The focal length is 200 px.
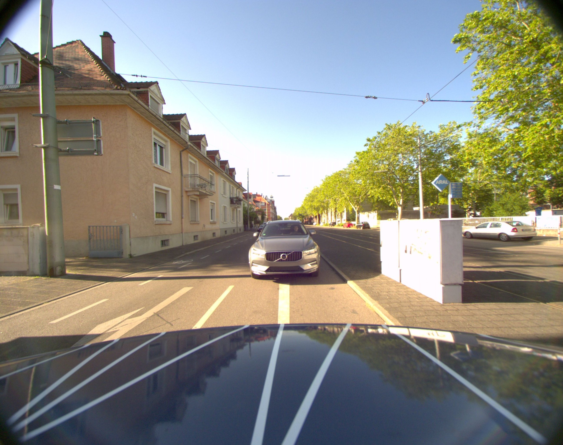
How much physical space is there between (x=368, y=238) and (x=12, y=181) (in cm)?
2115

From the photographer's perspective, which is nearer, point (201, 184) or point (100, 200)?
point (100, 200)

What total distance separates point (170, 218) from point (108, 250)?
386 cm

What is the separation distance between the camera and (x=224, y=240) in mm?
18760

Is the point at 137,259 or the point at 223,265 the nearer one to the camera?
the point at 223,265

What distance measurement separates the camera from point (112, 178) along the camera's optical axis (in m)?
9.19

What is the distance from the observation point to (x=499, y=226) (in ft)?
47.0

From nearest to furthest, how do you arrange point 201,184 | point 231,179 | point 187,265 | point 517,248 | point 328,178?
point 187,265 < point 517,248 < point 201,184 < point 231,179 < point 328,178

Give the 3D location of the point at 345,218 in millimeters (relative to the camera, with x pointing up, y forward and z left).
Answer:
(2272, 68630, -21958)

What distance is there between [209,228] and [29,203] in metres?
11.1

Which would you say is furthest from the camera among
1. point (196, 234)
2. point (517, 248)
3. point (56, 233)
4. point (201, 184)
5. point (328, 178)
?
point (328, 178)

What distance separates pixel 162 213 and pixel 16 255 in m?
6.53

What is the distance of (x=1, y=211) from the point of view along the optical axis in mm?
9439

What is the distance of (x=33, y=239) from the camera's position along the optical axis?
5.77m

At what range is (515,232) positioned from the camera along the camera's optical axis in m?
13.3

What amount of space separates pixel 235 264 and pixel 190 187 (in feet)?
33.9

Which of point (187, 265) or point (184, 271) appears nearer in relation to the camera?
point (184, 271)

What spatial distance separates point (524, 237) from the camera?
43.3ft

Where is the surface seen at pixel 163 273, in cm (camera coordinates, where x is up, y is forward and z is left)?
(-177, 713, 431)

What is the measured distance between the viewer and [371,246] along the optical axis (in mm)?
11694

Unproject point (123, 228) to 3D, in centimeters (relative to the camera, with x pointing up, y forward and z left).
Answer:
(-20, 900, 724)

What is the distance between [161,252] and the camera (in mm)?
11595

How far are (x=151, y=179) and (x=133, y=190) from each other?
160 centimetres
